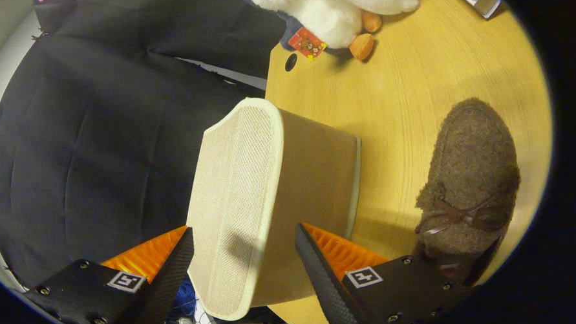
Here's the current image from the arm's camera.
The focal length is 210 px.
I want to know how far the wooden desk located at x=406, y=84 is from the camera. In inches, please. 8.6
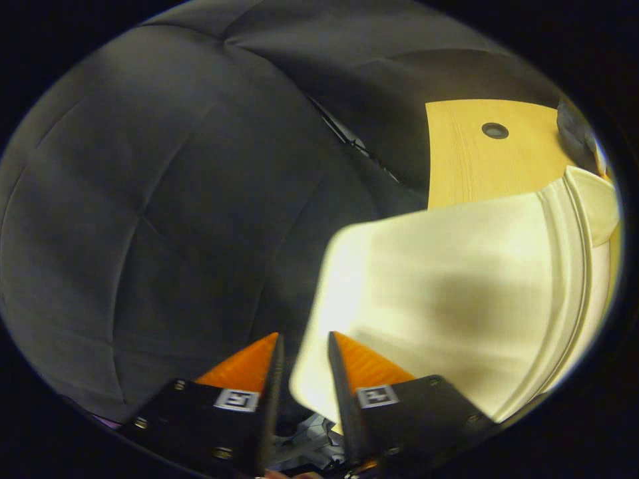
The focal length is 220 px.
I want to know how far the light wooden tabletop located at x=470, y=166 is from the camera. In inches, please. 11.5
